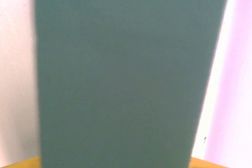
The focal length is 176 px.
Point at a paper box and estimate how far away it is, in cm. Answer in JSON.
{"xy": [123, 94], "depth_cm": 4.8}
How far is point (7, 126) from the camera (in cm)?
10.6
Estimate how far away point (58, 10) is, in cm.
4.1
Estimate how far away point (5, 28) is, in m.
0.093
